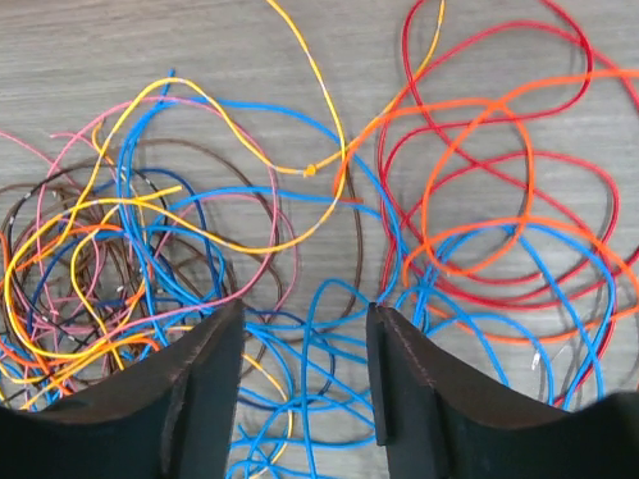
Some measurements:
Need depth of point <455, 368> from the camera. 9.6 cm
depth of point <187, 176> 24.6 cm
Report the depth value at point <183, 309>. 21.9 cm
